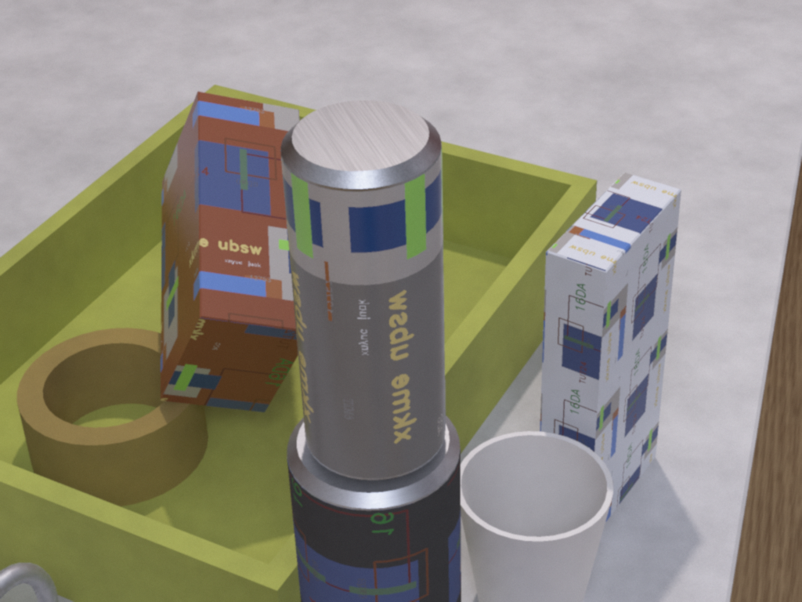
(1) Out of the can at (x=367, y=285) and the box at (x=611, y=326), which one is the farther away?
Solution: box
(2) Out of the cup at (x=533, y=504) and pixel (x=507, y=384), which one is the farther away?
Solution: pixel (x=507, y=384)
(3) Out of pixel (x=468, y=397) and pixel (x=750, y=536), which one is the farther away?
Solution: pixel (x=750, y=536)
